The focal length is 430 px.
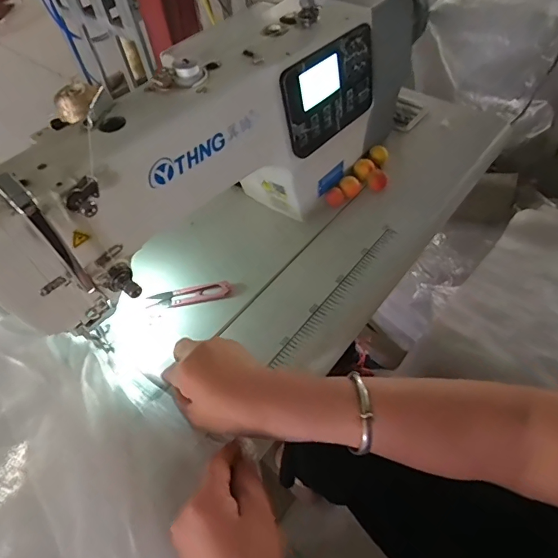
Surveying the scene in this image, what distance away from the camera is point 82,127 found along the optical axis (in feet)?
1.162

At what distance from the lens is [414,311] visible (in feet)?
3.598

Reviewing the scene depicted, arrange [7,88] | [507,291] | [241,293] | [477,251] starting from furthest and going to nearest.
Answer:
1. [7,88]
2. [477,251]
3. [507,291]
4. [241,293]

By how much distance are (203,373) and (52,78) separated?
2.458m

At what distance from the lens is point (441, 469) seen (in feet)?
1.215

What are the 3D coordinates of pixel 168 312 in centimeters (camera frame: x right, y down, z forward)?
(-12.7, 3.7, 50.6)

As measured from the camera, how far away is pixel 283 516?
2.991 feet

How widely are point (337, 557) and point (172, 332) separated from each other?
2.128 ft

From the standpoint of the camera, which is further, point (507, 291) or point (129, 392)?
point (507, 291)

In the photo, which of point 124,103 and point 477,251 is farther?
point 477,251

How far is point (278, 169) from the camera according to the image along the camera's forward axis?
493mm

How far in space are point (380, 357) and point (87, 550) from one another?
0.878 m

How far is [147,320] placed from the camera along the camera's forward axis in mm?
504

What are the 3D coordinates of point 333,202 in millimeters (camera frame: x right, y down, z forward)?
(74, -105, 582)

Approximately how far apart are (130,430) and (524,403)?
339 mm

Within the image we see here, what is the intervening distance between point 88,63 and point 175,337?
69.49 inches

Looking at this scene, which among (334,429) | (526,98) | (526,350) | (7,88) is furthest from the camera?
(7,88)

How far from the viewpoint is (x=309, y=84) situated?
1.537 ft

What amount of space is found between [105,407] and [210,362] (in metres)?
0.117

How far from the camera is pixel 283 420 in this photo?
1.201 ft

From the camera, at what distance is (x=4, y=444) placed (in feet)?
1.298

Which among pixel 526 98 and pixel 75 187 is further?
pixel 526 98

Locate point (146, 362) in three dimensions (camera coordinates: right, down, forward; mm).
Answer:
(-140, 87, 476)
